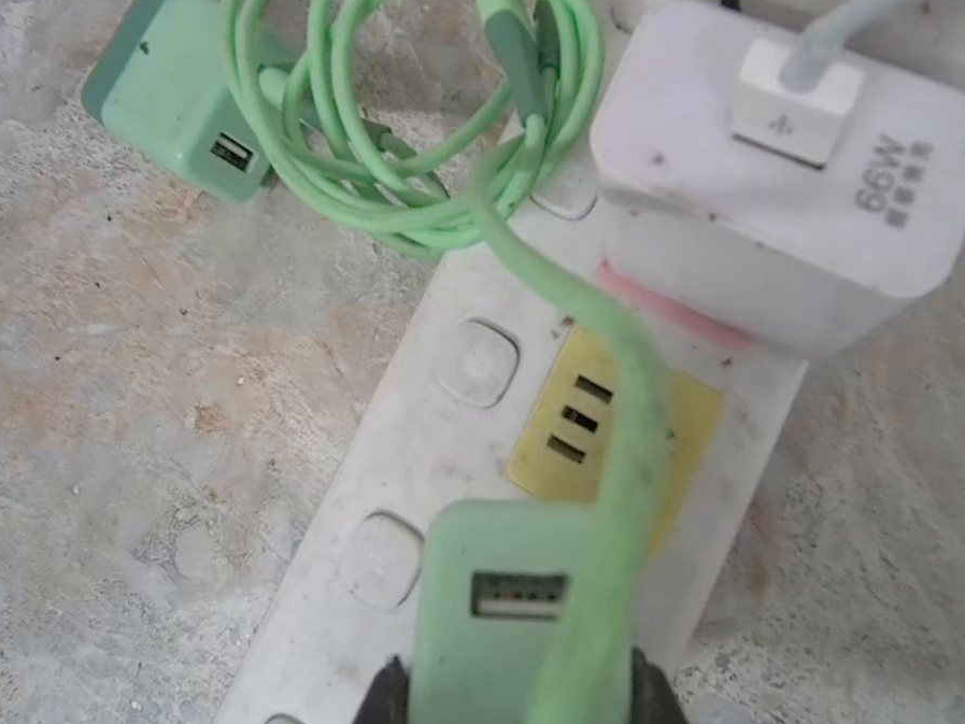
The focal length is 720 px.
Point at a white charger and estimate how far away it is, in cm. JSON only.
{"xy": [794, 250], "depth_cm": 9.8}
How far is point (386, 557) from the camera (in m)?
0.150
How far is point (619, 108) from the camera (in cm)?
10.5
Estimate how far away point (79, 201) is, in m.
0.215
